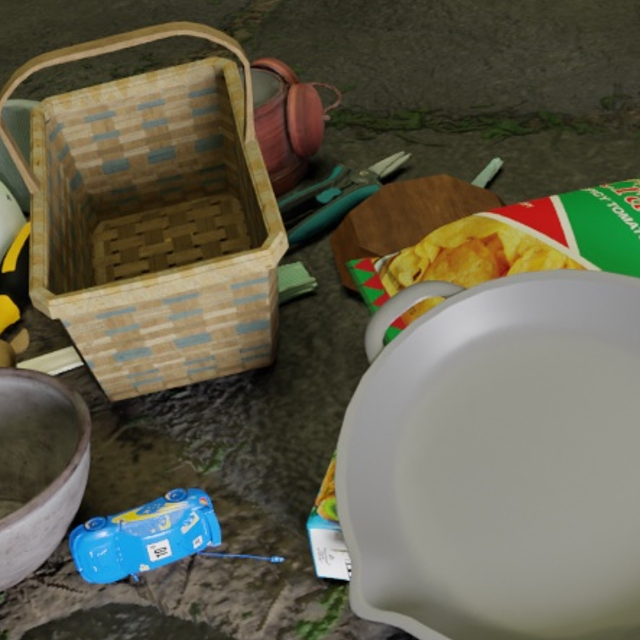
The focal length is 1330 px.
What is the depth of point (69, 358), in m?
0.856
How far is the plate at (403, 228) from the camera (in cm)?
86.4
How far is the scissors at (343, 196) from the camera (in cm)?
95.6
